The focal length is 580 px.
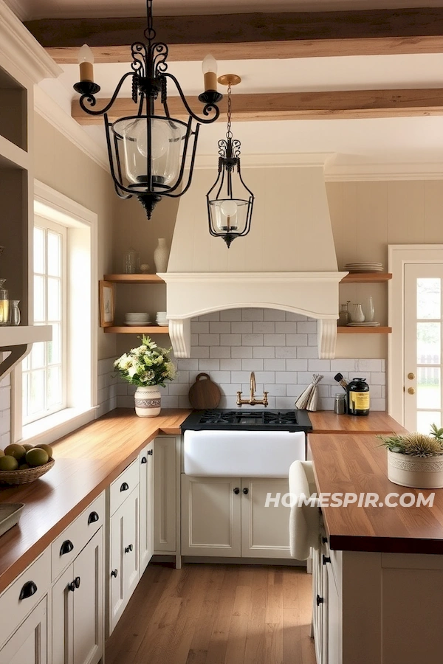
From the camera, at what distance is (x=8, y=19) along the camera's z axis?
6.29 feet

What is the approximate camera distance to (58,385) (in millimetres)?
3879

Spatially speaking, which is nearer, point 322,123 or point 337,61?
point 337,61

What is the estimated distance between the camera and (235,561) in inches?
154

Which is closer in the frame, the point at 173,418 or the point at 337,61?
the point at 337,61

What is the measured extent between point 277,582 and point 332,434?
3.34ft

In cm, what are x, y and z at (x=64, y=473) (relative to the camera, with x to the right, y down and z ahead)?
(-70, 63, 258)

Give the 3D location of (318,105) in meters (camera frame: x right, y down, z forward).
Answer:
(0.54, -1.25, 3.19)

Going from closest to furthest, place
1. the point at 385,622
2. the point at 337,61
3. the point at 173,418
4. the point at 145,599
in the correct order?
the point at 385,622 < the point at 337,61 < the point at 145,599 < the point at 173,418

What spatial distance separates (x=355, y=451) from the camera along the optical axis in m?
2.76

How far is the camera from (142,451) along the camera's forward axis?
3.44 m

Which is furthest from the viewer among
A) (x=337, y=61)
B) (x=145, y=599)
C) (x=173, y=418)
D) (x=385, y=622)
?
(x=173, y=418)

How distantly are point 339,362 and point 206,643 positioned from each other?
233 cm

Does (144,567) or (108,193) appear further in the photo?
(108,193)

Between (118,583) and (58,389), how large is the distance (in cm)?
146

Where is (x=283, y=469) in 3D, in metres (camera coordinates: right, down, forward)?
(0.40, 0.89, 3.72)

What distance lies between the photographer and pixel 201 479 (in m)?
3.81

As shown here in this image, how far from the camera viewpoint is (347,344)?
458 centimetres

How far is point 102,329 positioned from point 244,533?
1.78 m

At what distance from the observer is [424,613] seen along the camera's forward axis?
1623mm

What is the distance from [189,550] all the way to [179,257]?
203 centimetres

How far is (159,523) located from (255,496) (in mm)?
658

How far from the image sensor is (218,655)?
110 inches
